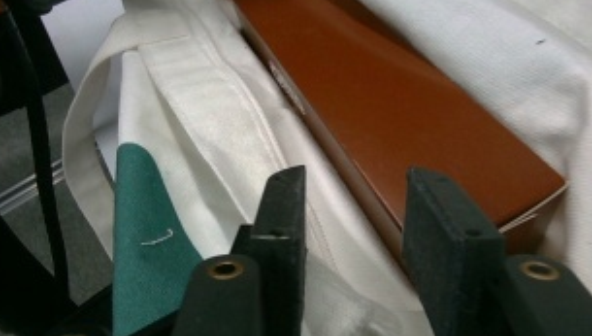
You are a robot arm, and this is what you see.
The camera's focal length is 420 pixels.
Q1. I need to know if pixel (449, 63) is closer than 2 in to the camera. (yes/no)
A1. No

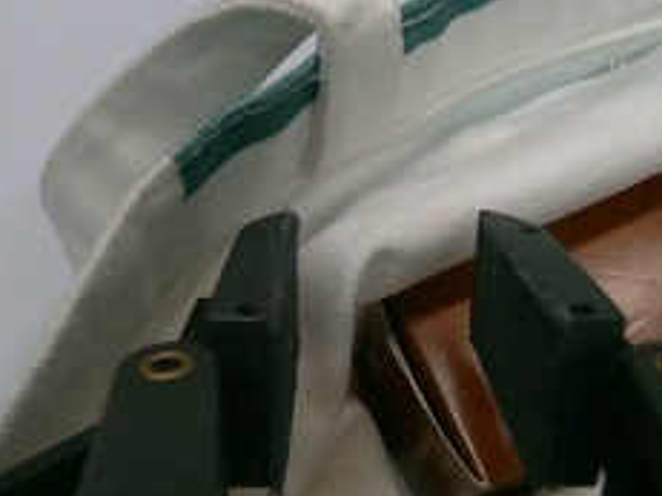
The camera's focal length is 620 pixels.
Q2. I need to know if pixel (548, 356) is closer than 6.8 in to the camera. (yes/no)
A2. Yes

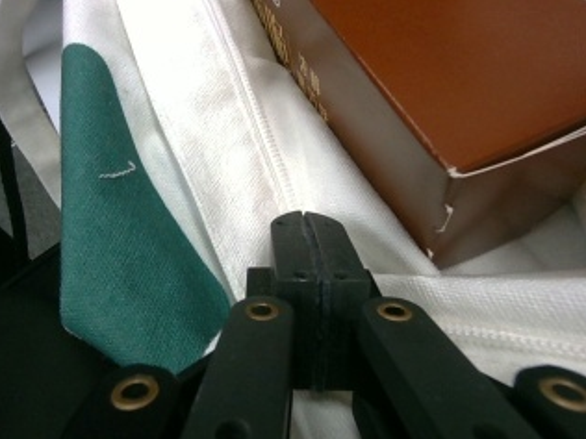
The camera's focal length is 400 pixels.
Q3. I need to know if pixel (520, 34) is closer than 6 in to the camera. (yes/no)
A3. Yes

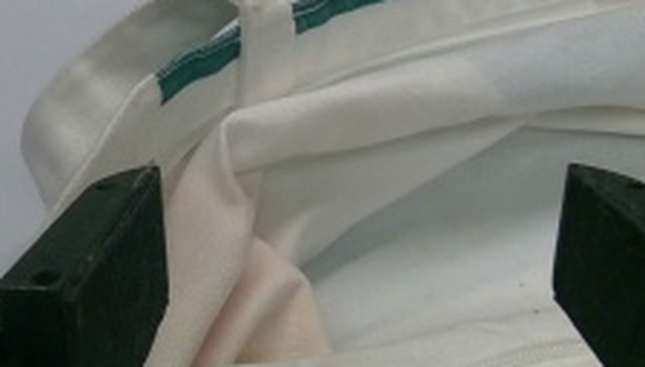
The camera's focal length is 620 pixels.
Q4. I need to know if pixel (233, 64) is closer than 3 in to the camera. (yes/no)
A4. No

